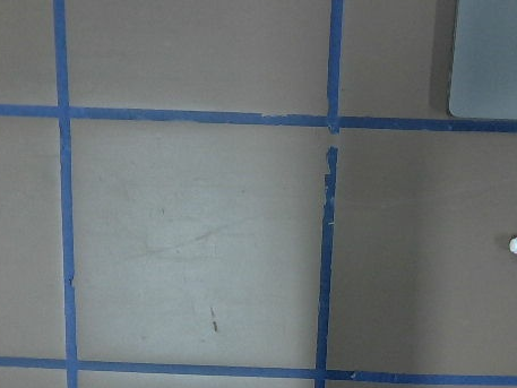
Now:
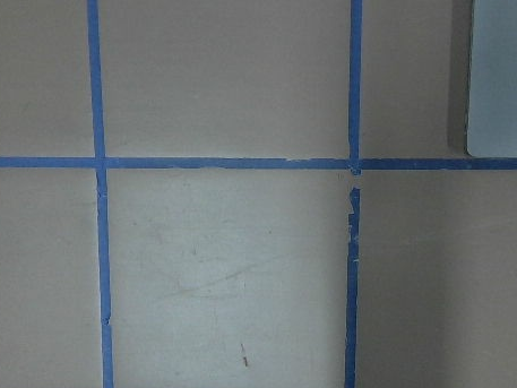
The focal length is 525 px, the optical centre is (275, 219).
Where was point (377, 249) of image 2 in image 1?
[353, 212]
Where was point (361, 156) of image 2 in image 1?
[340, 114]
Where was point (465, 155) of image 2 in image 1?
[447, 115]
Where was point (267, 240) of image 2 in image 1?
[240, 200]
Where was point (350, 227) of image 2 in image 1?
[326, 189]
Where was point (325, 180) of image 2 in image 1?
[302, 138]
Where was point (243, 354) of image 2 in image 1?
[213, 318]
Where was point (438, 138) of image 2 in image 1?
[420, 97]
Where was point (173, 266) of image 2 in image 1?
[141, 225]
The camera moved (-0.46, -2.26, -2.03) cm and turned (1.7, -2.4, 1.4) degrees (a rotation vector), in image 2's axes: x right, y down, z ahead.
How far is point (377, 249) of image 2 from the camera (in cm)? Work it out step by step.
Same point in image 1: (353, 212)
Lens distortion: small
With the camera's turn undone = (353, 212) rotated by (-1.7, 2.4, -1.4) degrees = (376, 225)
Parallax in y = 225 − 249 = -24 px
Pixels from centre = 225 − 219 = 6 px
Depth = (focal length × move down − pixels from centre × move ahead) ÷ parallax = (525 × (-2.26) − 6 × (-2.03)) ÷ (-24) = (-1186.5 − (-12.18)) ÷ (-24) = -1174.32 ÷ (-24) = 48.9 cm
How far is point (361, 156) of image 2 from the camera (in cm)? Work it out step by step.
Same point in image 1: (340, 114)
Lens distortion: small
With the camera's turn undone = (340, 114) rotated by (-1.7, 2.4, -1.4) degrees = (360, 128)
Parallax in y = 128 − 156 = -28 px
Pixels from centre = 128 − 219 = -91 px
Depth = (focal length × move down − pixels from centre × move ahead) ÷ parallax = (525 × (-2.26) − (-91) × (-2.03)) ÷ (-28) = (-1186.5 − 184.73) ÷ (-28) = -1371.23 ÷ (-28) = 49.0 cm
